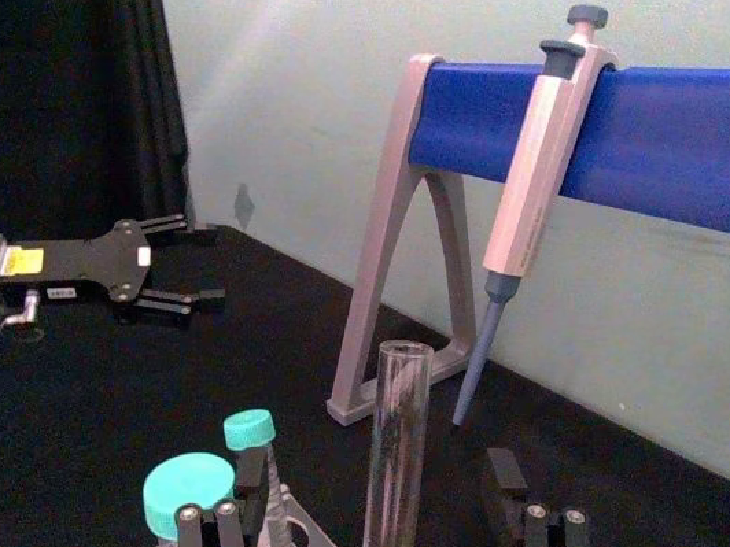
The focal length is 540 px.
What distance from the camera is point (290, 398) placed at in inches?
18.13

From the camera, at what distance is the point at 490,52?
1.490 ft

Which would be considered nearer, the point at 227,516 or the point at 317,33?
the point at 227,516

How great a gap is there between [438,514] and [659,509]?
145mm

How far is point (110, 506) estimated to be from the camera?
34.0cm

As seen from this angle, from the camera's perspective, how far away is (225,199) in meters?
0.907

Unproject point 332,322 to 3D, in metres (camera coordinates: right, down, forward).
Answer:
(-0.035, 0.054, 0.591)

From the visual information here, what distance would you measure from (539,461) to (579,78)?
0.874ft

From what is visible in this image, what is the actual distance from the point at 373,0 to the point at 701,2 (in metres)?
0.303

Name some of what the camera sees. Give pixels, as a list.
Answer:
- tube (398,458)

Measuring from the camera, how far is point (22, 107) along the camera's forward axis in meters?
0.838

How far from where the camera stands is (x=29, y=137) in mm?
854

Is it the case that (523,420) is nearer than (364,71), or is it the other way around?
(523,420)

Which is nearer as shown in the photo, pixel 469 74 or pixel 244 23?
pixel 469 74

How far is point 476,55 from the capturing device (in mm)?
465

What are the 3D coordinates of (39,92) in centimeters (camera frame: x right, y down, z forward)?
(-51.6, -28.7, 84.7)

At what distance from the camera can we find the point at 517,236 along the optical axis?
0.933 feet

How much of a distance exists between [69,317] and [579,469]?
1.781 ft
